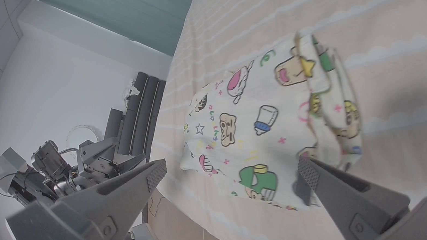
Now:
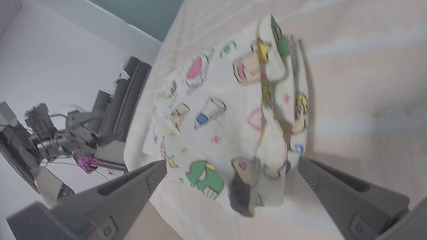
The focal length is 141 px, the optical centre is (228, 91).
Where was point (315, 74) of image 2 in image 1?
[357, 83]
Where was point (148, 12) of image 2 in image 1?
[151, 27]
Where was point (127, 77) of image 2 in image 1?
[137, 93]
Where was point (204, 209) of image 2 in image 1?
[264, 218]
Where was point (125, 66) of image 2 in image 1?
[134, 82]
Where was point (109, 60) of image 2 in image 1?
[118, 78]
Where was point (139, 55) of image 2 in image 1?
[147, 70]
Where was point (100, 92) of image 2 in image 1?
[112, 110]
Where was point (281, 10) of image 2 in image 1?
[310, 20]
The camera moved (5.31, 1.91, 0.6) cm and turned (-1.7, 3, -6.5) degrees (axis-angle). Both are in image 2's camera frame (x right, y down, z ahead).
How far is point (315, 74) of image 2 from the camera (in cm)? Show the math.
Same point in image 1: (357, 83)
Lens distortion: too large to triangulate
Depth by eye ≈ 12.5 cm
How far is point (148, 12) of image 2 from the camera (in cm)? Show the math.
Same point in image 1: (151, 27)
Lens distortion: too large to triangulate
Depth by eye ≈ 165.4 cm
